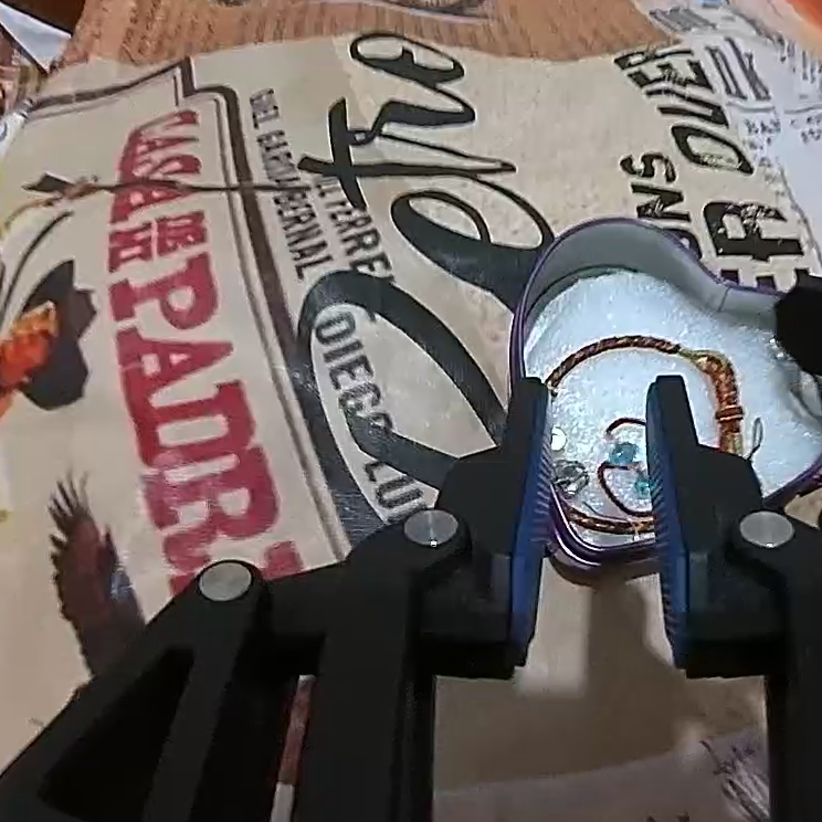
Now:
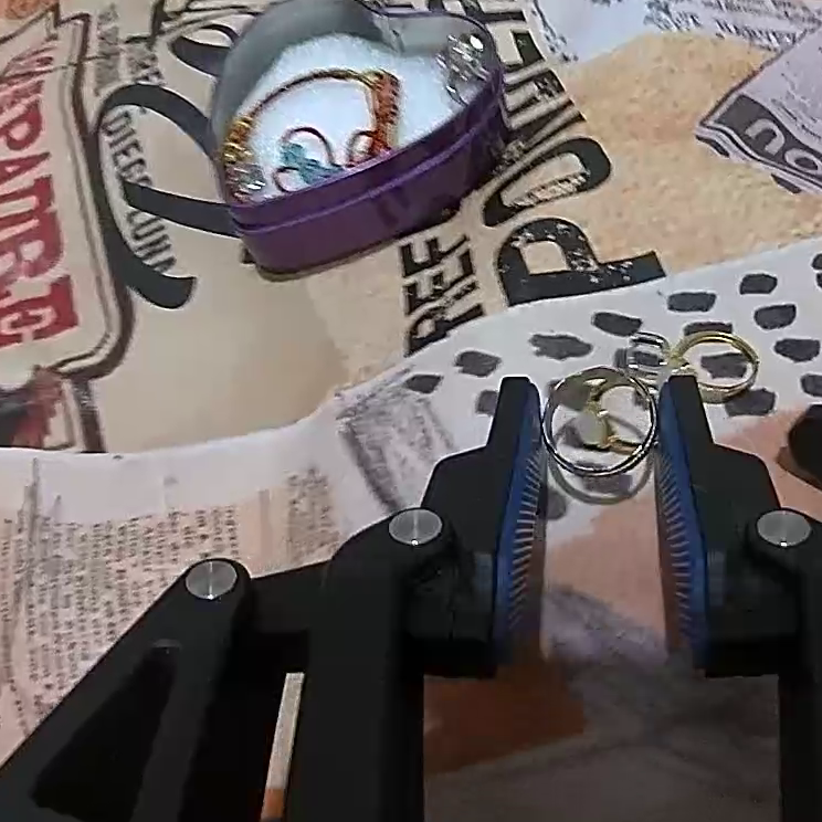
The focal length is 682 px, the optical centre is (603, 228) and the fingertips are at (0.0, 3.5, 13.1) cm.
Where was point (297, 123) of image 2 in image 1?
[620, 408]
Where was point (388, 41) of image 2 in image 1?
[706, 298]
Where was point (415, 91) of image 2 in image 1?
[752, 385]
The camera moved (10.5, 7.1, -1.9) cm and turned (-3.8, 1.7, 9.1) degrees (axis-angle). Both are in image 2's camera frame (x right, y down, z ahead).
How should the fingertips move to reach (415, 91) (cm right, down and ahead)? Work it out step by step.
Same point in image 1: (752, 385)
Lens distortion: small
Corrected for the turn = (752, 385) rotated by (3.8, -1.7, -9.1) degrees = (748, 314)
Shift in x = 748 - 415 = 333 px
Pixels from centre = 748 - 603 = 145 px
Depth = (focal length * move right - pixels from centre * move ahead) / shift = (682 * 10.5 - 145 * (-1.9)) / 333 = (7161 - (-275.5)) / 333 = 7436.5 / 333 = 22.3 cm
Right of the camera: about -6.4 cm
Down from the camera: about -4.7 cm
From the fingertips = (right, down, depth) - fingertips = (-6.4, -4.7, 22.3) - (0.0, 3.5, 13.1) = (-6.4, -8.2, 9.2) cm
Is that point where the fingertips would close? no
